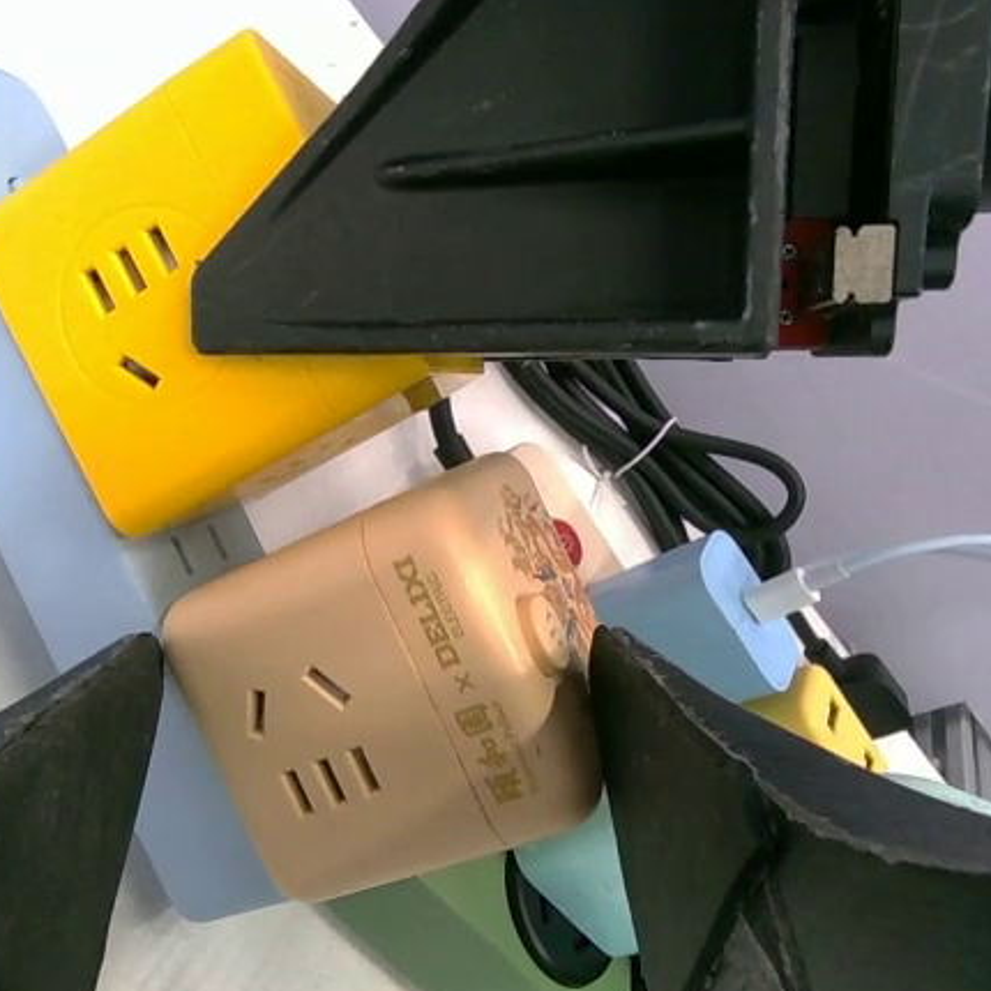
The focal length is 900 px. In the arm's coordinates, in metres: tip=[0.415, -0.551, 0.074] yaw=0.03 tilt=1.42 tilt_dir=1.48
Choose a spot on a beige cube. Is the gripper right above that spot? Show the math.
Beige cube: at (344, 754)
Going straight down, the gripper lands at: (375, 646)
Gap right in the picture ≈ -0.006 m
Gap up in the picture ≈ -0.019 m
Picture right, in the arm's axes = (cos(yaw), sin(yaw)) = (cos(0.03), sin(0.03)) = (1.000, 0.030)
Picture up, in the arm's axes = (-sin(yaw), cos(yaw)) = (-0.030, 1.000)
Move = gap right × picture right + gap up × picture up = -0.006 × (1.000, 0.030) + (-0.019) × (-0.030, 1.000) = (-0.005, -0.019) m
Target = tip + move = (0.415, -0.551) + (-0.005, -0.019) = (0.410, -0.570) m
Distance to move = √((-0.005)² + (-0.019)²) = 0.01965 m
Lined up (within 0.02 m)? 0.01965 < 0.02, so yes
